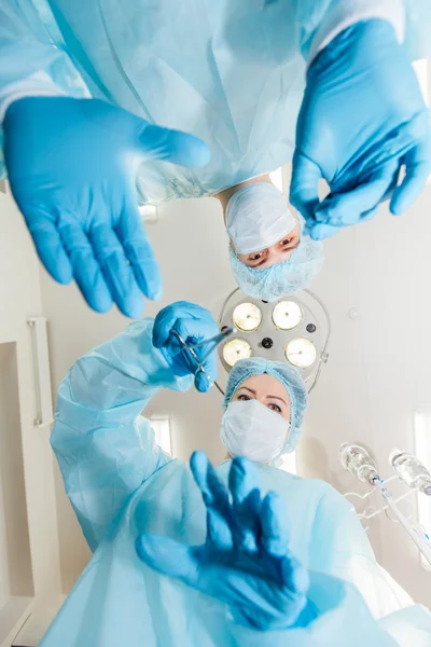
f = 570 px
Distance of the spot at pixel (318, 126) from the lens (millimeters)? I'd say 642 millimeters.
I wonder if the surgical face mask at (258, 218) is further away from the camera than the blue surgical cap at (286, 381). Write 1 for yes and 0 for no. 0
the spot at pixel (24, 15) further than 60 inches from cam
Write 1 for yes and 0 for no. 0
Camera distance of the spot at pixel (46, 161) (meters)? 0.681 meters from the camera.
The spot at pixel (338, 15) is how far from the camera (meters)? That's 0.612 meters.
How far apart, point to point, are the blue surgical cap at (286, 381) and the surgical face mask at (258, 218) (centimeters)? 36.5 centimeters
